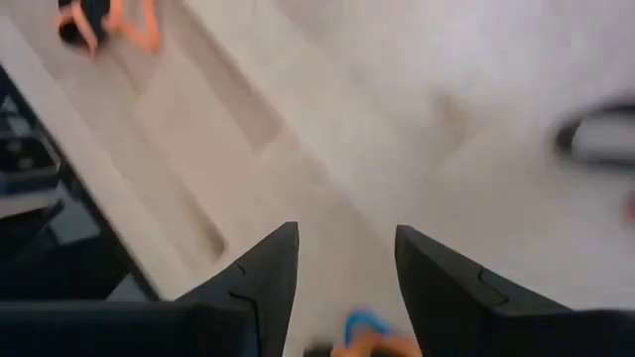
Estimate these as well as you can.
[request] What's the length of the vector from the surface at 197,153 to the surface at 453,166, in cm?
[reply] 16.7 centimeters
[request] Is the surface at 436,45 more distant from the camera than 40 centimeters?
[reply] no
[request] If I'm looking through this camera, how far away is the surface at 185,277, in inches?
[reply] 9.9 inches
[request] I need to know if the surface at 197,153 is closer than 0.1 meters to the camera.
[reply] no
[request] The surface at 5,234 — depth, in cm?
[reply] 169.0 centimeters
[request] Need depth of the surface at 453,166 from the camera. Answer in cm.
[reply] 16.3 centimeters
